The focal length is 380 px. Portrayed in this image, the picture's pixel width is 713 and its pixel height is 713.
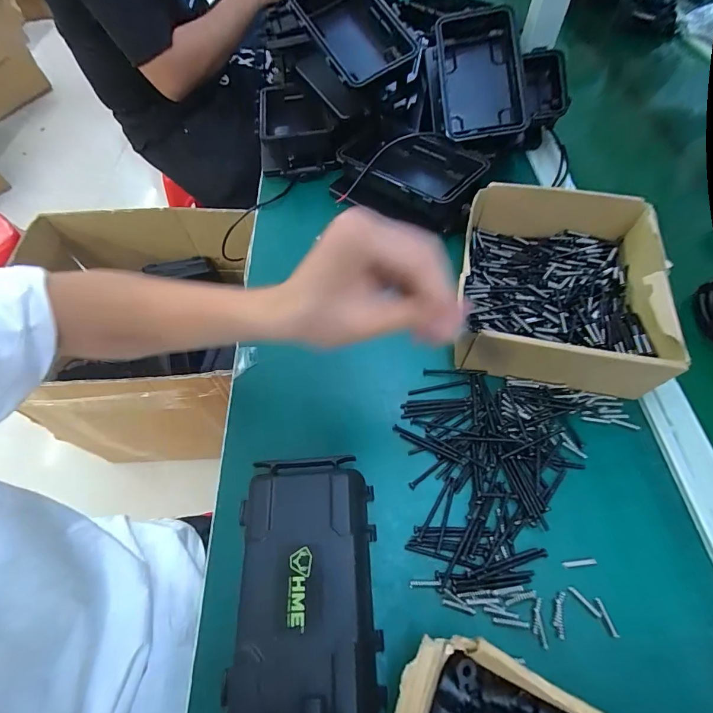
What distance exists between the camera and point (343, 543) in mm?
277

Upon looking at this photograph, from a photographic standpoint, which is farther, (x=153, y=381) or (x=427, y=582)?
(x=153, y=381)

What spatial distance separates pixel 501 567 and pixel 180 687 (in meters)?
0.294

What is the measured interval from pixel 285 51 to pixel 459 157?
372mm

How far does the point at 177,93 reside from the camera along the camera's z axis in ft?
2.634

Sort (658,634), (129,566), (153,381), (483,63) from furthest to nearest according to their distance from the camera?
(153,381)
(483,63)
(129,566)
(658,634)

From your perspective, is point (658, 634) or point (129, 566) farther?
point (129, 566)

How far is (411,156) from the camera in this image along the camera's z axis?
1.681ft

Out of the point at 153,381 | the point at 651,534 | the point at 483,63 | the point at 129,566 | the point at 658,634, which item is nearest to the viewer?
the point at 658,634

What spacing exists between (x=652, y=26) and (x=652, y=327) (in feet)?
2.764

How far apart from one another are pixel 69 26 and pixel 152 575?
106.0 cm

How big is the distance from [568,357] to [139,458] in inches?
41.58

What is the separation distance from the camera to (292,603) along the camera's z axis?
0.263 meters

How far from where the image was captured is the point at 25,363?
0.942 ft

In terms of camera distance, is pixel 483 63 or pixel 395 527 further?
pixel 483 63

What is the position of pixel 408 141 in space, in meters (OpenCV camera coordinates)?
(0.067, -0.279, 0.497)

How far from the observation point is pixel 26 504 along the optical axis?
315mm

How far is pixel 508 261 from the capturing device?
43.9 centimetres

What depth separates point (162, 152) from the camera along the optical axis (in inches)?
37.18

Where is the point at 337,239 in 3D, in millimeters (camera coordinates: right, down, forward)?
(-11, -66, 215)

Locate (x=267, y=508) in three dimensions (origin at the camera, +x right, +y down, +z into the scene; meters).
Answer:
(-0.070, 0.119, 0.296)

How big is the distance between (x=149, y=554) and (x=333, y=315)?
1.119 ft

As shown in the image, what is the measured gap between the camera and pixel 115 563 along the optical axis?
0.360 m
